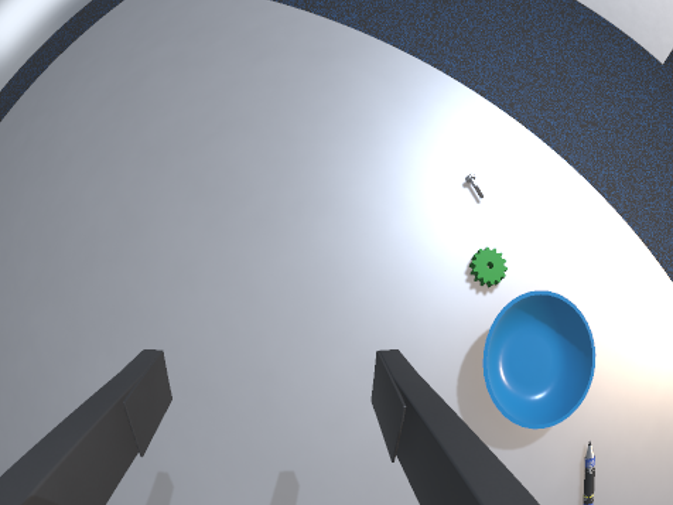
Checking the spot at pixel [357, 71] against the gear located at [487, 272], the one with less depth is the gear located at [487, 272].
The 3D distance between the bolt located at [474, 184] and the bowl located at [539, 360] comes to 5.8 in.
From the lens, the pen located at [587, 500] is about 6.5 in away.
From the camera's viewpoint, the closer of the bolt located at [474, 184] and the bowl located at [539, 360] is the bowl.
The actual distance between the gear located at [487, 272] and the pen located at [587, 500] is close to 8.3 in.
Between the spot at pixel [317, 152] and the spot at pixel [458, 235], the nearer to the camera turns out to be the spot at pixel [458, 235].
The z-distance from the camera to the spot at pixel [248, 154] is 12.1 in.
